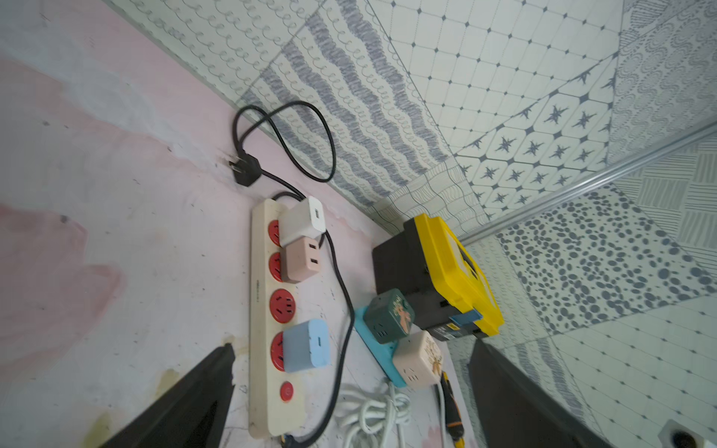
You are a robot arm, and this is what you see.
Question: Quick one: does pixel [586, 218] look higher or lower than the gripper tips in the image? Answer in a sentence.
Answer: In the image, pixel [586, 218] appears higher than the gripper tips.

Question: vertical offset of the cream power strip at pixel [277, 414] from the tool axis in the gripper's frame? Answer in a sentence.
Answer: Go 17.7cm down.

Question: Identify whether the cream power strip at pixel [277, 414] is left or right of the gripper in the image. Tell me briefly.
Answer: Left, as far as I can tell.

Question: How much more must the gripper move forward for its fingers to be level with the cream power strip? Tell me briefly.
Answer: Roughly 7.2cm.

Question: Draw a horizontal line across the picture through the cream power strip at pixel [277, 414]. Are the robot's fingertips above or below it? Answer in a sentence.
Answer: In the picture, the robot's fingertips are above the cream power strip at pixel [277, 414].

